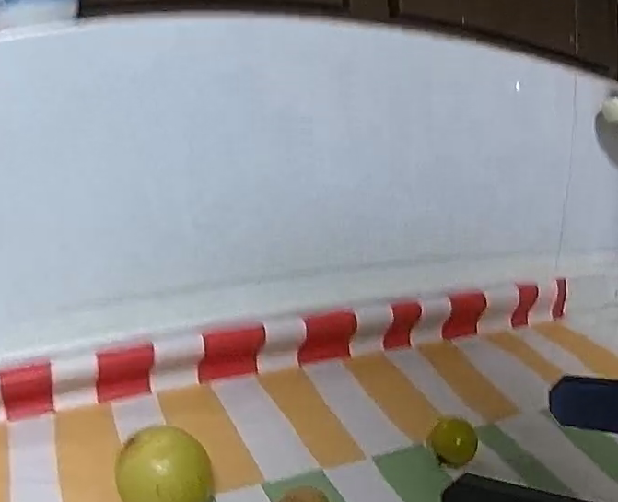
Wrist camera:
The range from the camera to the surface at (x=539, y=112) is forty-nine centimetres.
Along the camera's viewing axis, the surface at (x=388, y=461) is thirty-two centimetres out.
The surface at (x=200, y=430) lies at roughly thirty-three centimetres from the camera.
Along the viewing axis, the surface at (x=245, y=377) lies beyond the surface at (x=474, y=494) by twenty-six centimetres.
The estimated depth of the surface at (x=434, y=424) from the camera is thirty-six centimetres.
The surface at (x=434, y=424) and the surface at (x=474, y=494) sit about twenty-three centimetres from each other.
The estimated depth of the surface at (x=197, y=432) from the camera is thirty-three centimetres.
